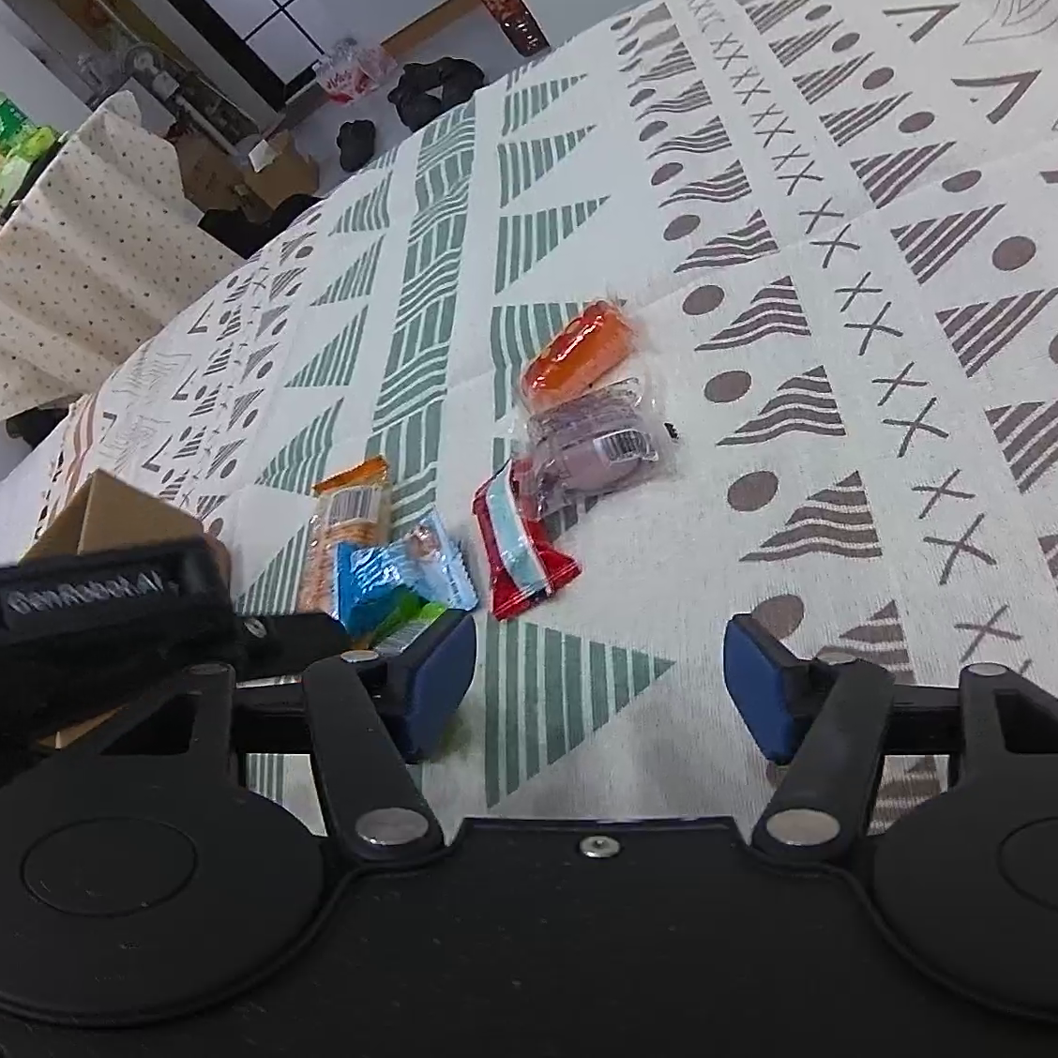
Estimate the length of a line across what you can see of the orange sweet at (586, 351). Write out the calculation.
Real size: about 5.4 cm
Endpoints: (527, 407), (624, 316)
Size in pixels = sqrt((624 - 527)^2 + (407 - 316)^2) = 133 px
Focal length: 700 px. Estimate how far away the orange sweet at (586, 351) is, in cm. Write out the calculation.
Depth = focal length * real size / size in pixels = 700 * 5.4 / 133 = 28.4 cm
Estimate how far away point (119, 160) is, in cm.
80.2
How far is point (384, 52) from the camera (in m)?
2.15
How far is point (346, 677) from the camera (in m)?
0.09
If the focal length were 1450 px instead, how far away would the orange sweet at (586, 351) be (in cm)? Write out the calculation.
Depth = focal length * real size / size in pixels = 1450 * 5.4 / 133 = 58.9 cm
